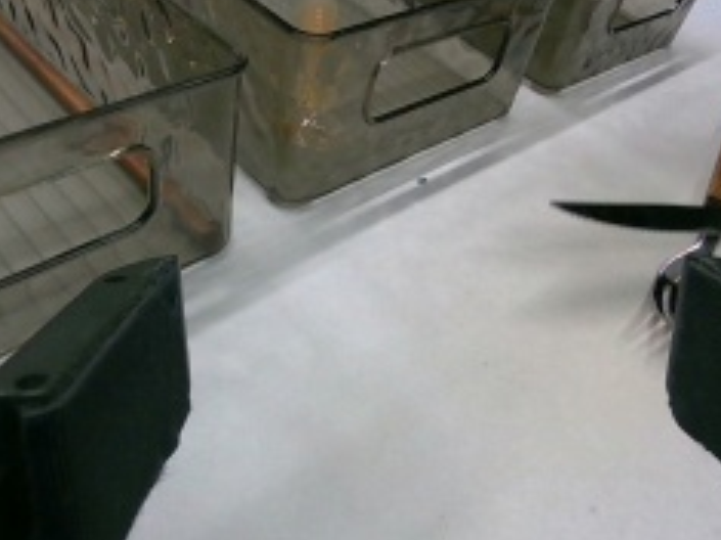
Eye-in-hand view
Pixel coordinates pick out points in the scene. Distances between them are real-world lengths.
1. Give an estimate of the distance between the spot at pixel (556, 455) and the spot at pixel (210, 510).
about 4.2 inches
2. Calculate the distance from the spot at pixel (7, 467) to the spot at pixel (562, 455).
about 7.0 inches
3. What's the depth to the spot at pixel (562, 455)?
about 8.3 inches
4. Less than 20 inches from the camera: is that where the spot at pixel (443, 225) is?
yes
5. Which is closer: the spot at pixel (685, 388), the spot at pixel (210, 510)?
the spot at pixel (685, 388)
